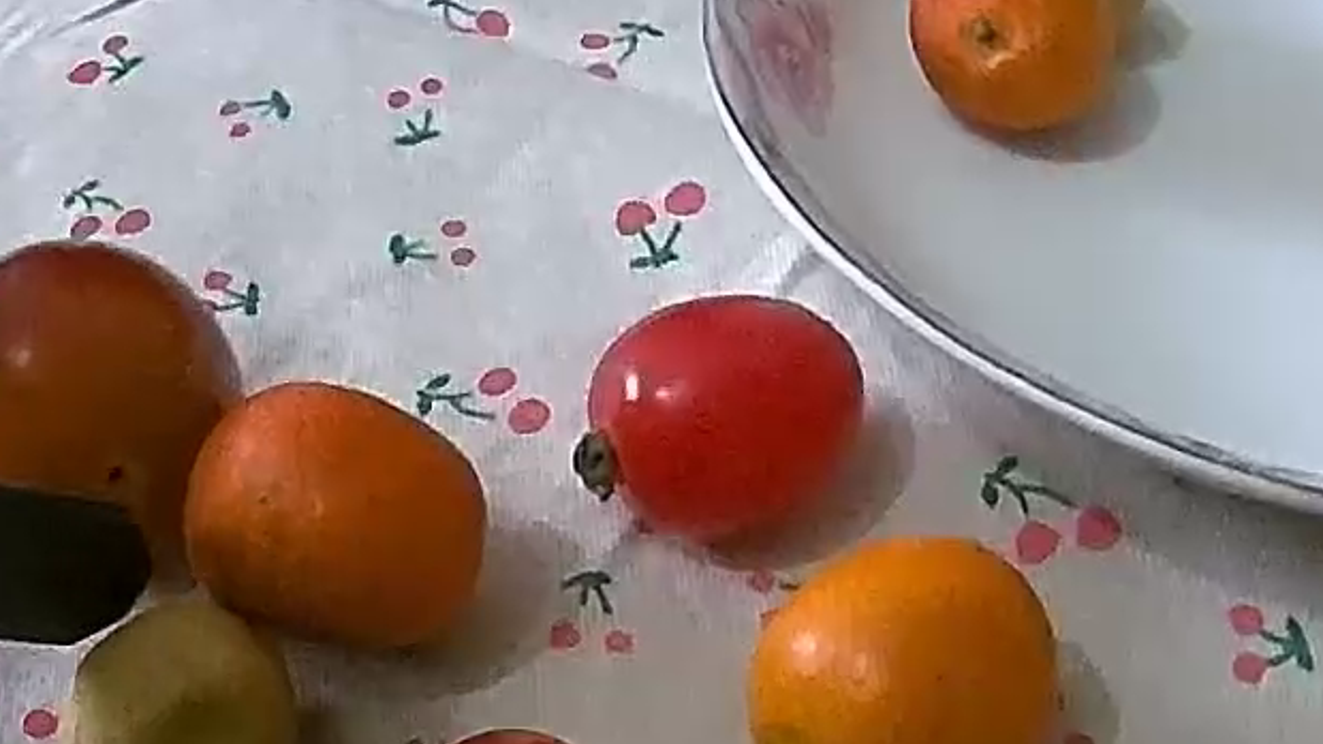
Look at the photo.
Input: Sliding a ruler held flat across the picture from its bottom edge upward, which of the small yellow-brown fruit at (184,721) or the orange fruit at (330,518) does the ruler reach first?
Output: the small yellow-brown fruit
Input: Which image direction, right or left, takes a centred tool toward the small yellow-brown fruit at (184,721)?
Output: left
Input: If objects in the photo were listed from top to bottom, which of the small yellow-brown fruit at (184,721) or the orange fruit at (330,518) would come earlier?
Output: the orange fruit
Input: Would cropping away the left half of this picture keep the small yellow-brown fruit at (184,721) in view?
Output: no
